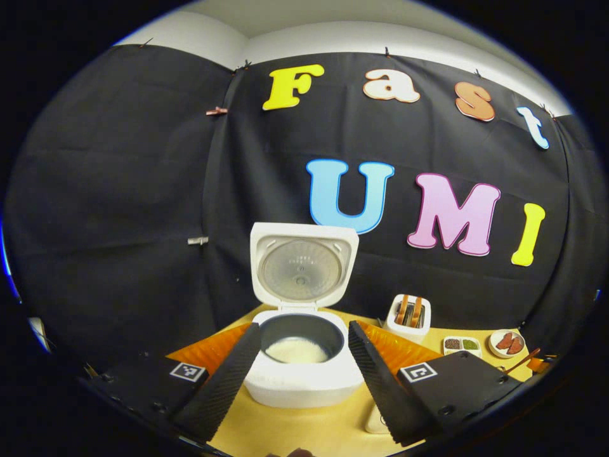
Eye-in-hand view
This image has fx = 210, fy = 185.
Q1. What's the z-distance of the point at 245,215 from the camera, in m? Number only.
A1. 0.872

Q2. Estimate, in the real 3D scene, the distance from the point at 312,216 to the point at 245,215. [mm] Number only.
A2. 305

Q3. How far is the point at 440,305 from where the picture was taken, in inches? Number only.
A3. 23.8

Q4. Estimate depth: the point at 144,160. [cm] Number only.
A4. 56.2

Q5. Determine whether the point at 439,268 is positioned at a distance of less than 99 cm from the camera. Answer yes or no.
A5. Yes.

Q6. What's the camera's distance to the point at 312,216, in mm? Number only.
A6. 781

